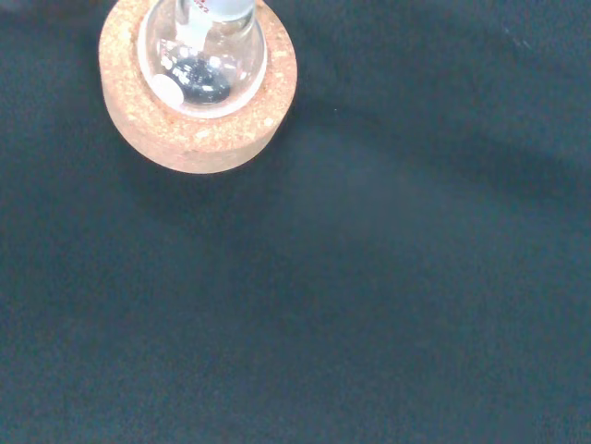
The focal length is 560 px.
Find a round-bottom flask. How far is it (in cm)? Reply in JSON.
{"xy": [201, 51], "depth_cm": 20.6}
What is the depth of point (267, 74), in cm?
23.2
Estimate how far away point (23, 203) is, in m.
0.224
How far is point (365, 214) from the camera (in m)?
0.262
